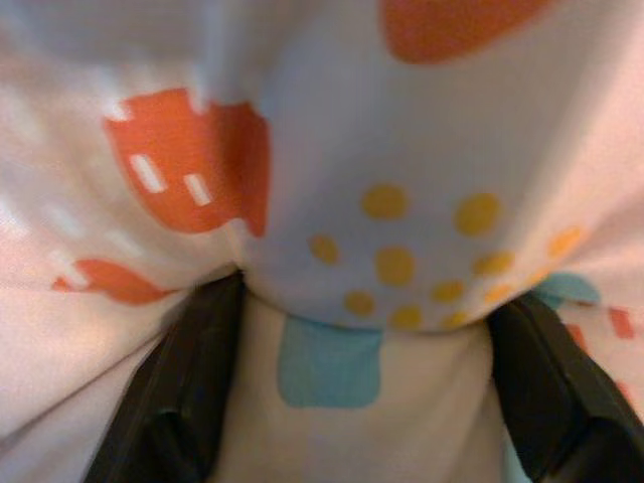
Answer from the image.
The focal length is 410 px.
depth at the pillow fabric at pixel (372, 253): 0.074 metres
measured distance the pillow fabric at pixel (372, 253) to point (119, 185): 0.046 metres
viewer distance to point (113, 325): 0.086 metres
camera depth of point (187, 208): 0.071 metres
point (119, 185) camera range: 0.071 metres
